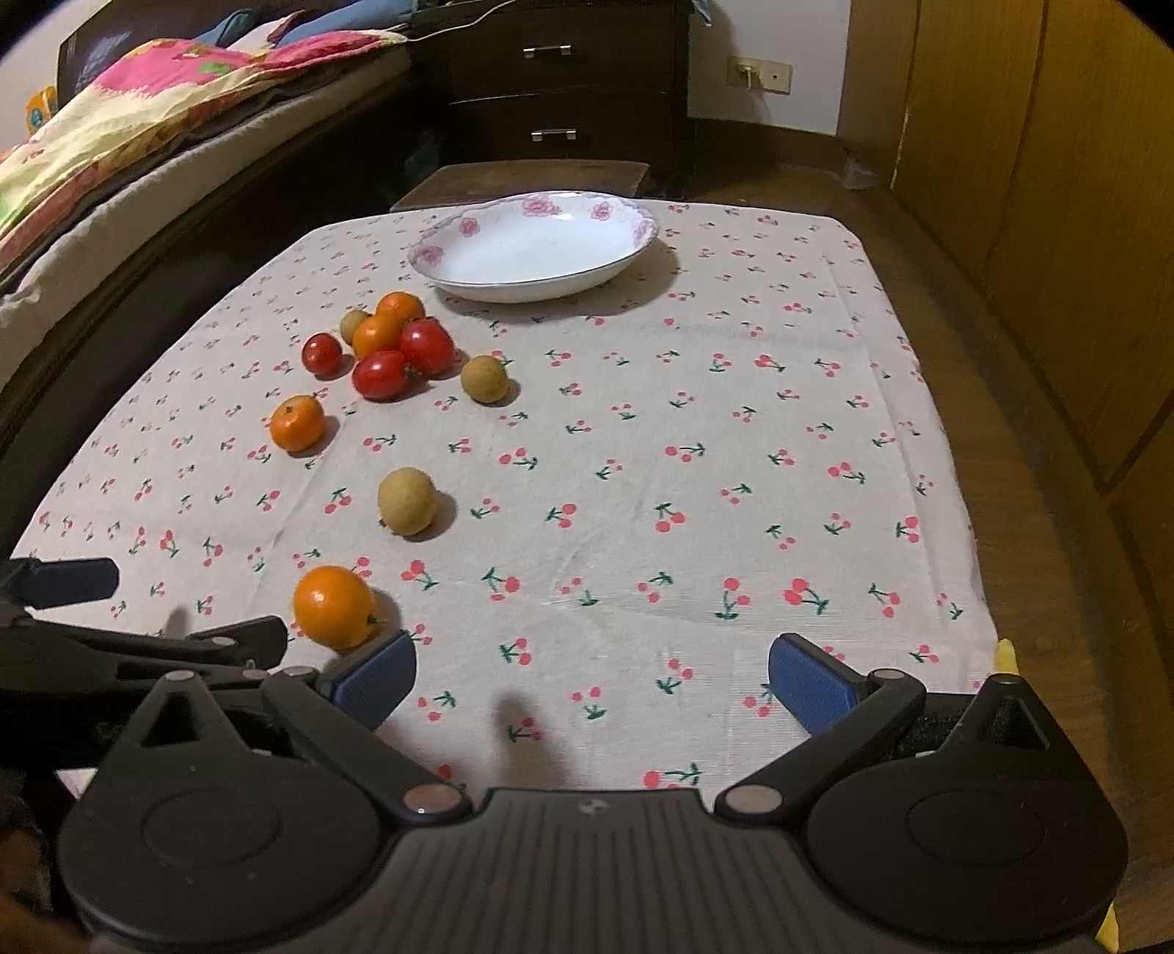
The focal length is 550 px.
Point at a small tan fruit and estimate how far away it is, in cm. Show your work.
Location: (409, 501)
Endpoints: (395, 470), (419, 532)
Size in pixels = sqrt((419 - 395)^2 + (532 - 470)^2) = 66 px
Actual size ≈ 2.9 cm
Distance from the camera = focal length * actual size / size in pixels = 550 * 2.9 / 66 = 24.2 cm
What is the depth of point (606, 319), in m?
0.34
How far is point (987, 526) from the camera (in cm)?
54.7
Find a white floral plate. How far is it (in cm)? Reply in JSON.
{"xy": [536, 246], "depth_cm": 40.8}
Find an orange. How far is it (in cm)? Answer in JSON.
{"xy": [332, 601], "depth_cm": 18.8}
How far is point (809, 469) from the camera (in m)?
0.25
